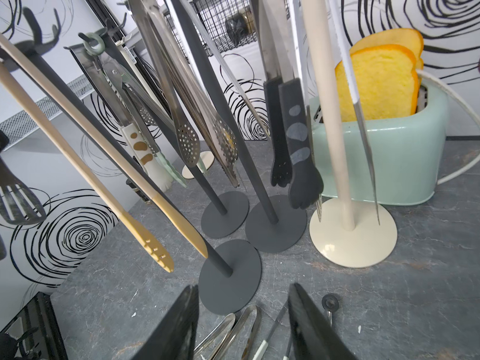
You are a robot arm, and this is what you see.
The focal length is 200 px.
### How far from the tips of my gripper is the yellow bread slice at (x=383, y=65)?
32 cm

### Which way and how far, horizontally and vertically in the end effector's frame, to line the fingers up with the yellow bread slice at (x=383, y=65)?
right 19 cm and up 9 cm

